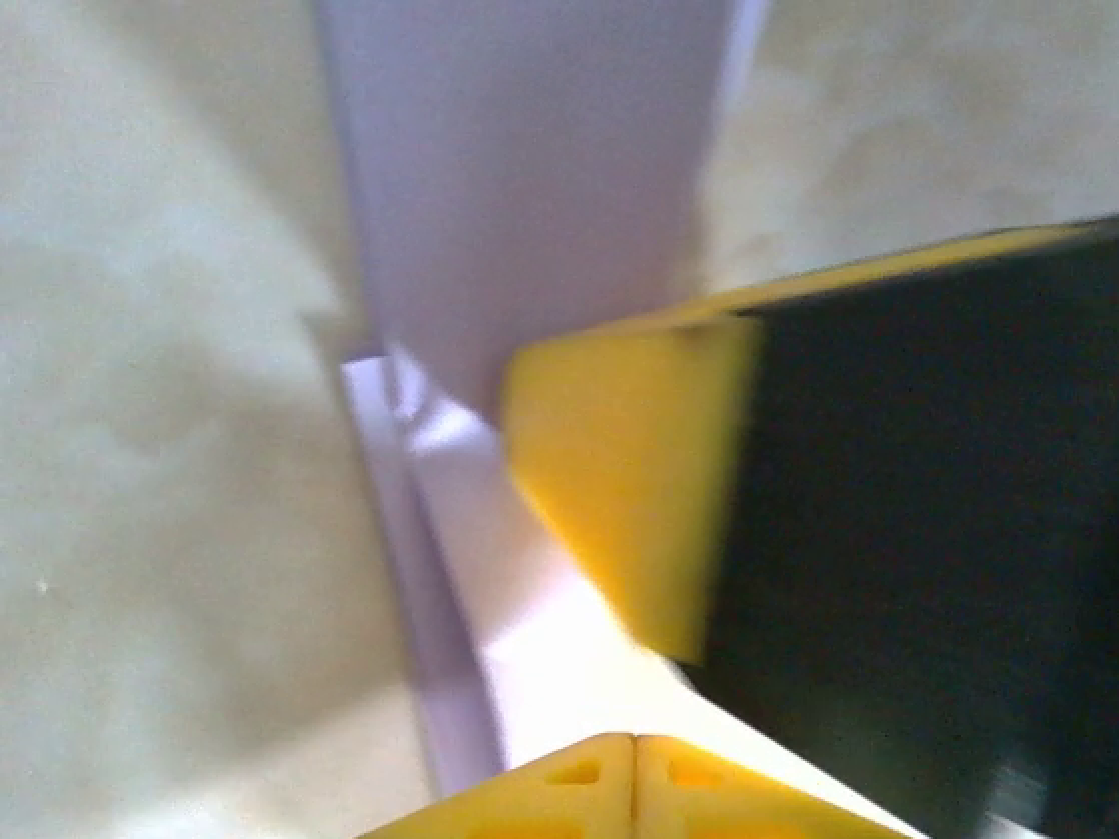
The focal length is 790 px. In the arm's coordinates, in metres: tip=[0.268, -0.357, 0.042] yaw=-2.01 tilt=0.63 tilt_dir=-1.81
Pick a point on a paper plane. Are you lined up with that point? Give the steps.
Paper plane: at (521, 179)
Spot straight below the gripper: (521, 669)
Gap right in the picture: about 0.002 m
Gap up in the picture: about 0.066 m
Picture right, in the arm's axes = (cos(yaw), sin(yaw)) = (cos(-2.01), sin(-2.01)) = (-0.425, -0.905)
Picture up, in the arm's axes = (-sin(yaw), cos(yaw)) = (0.905, -0.425)
Move = gap right * picture right + gap up * picture up = 0.002 * (-0.425, -0.905) + 0.066 * (0.905, -0.425) = (0.059, -0.030) m
New position = tip + move = (0.268, -0.357) + (0.059, -0.030) = (0.327, -0.387) m
Distance to move = sqrt(0.059^2 + (-0.030)^2) = 0.066 m
Lined up (within 0.02 m)? 0.066 >= 0.02, so no
